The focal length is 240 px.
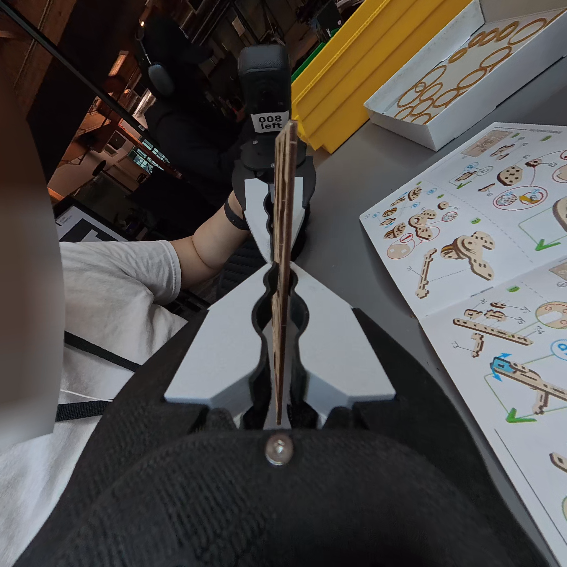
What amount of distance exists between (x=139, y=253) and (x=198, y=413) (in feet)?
1.44

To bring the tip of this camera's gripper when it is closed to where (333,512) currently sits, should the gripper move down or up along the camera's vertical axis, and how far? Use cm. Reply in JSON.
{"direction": "down", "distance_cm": 5.3}

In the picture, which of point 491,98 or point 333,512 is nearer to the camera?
point 333,512

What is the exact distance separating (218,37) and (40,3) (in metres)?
2.52

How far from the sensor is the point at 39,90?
149.15 inches

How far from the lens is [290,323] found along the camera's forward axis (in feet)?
0.83

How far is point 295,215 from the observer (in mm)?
235

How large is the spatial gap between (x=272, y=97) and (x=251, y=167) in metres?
0.06

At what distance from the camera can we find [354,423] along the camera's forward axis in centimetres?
5.9

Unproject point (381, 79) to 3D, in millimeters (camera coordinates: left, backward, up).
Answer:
(-150, -366, 314)

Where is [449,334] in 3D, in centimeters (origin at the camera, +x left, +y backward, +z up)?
(-10.4, -15.0, -3.2)

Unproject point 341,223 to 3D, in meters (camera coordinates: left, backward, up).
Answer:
(-0.073, -0.298, 0.076)

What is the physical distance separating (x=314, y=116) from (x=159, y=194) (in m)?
1.15

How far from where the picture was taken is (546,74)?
0.688 feet

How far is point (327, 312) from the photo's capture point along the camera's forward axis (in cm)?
9.3

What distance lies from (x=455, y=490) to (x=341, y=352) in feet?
0.13

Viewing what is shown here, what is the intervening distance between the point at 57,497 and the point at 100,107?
705.5cm

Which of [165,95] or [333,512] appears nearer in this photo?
[333,512]

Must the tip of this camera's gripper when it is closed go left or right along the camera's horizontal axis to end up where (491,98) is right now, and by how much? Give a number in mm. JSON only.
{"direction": "right", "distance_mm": 196}

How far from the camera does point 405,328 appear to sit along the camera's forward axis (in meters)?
0.17

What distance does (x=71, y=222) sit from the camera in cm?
72.8

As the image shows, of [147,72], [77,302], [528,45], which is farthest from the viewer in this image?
[147,72]

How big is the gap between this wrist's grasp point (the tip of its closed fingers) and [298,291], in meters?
0.05

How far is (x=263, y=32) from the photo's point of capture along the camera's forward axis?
425.6 cm

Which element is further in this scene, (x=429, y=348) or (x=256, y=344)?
(x=429, y=348)

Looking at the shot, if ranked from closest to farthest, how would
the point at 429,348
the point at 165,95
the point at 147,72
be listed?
the point at 429,348
the point at 147,72
the point at 165,95

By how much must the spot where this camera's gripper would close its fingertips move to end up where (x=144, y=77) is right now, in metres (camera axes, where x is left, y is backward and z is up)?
(0.505, -0.713, 0.738)
